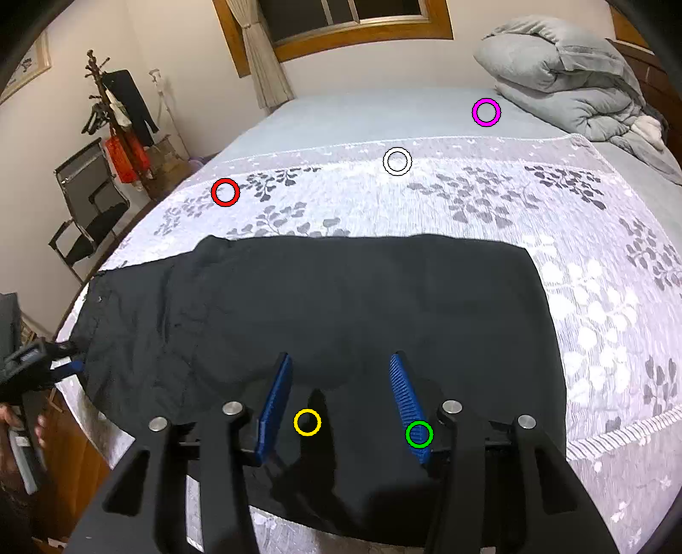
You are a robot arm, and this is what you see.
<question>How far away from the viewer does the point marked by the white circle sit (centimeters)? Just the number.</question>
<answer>46</answer>
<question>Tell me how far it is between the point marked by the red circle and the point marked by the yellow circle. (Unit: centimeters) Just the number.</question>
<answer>54</answer>
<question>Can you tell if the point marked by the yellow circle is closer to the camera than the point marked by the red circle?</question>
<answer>Yes</answer>
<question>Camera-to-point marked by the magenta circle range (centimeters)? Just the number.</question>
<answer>62</answer>
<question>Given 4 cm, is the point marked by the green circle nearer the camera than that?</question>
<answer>No</answer>
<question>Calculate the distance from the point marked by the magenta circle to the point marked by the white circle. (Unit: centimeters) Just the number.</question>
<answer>54</answer>
